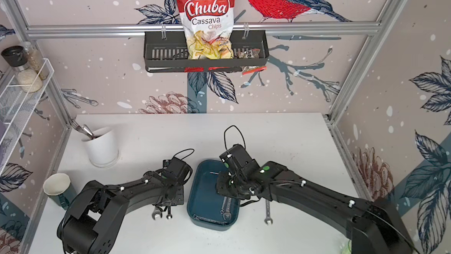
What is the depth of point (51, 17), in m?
0.921
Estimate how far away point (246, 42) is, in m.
0.949
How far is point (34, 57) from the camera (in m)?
0.864
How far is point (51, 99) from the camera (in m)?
1.156
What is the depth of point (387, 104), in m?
0.940
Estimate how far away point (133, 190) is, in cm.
59.3
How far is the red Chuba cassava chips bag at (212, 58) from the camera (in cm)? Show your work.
Physical span ≈ 14.1 cm
Opposite edges: (190, 58), (234, 57)
Span in the image = √((234 - 190)² + (58 - 57)²) = 44 px
Focal length ≈ 280 px
Distance = focal length × physical span / span in the image = 280 × 14.1 / 44 = 89.7 cm
